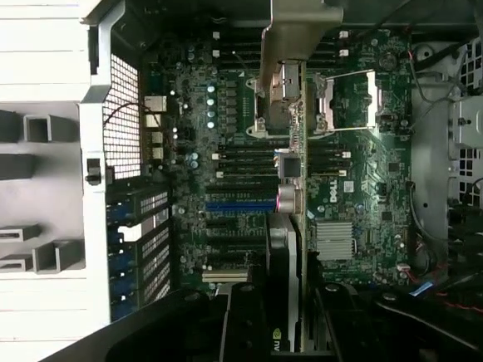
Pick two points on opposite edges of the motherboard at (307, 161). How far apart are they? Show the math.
True size ≈ 29.9 cm
Endpoints: (153, 163), (409, 160)
Size in pixels = sqrt((409 - 153)^2 + (163 - 160)^2) = 256 px
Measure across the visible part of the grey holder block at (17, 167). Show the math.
True size ≈ 2.8 cm
Endpoints: (17, 154), (17, 178)
Size in pixels = 178 - 154 = 24 px
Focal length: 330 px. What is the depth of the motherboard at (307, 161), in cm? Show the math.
Depth = focal length * true size / size in pixels = 330 * 29.9 / 256 = 38.5 cm
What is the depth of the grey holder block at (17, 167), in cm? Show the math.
Depth = focal length * true size / size in pixels = 330 * 2.8 / 24 = 38.5 cm
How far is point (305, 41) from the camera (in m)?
0.12
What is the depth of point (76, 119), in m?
0.40
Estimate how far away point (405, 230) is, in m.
0.39
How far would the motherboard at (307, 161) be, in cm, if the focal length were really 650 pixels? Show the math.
Depth = focal length * true size / size in pixels = 650 * 29.9 / 256 = 75.9 cm
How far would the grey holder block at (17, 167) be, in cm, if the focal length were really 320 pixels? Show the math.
Depth = focal length * true size / size in pixels = 320 * 2.8 / 24 = 37.3 cm
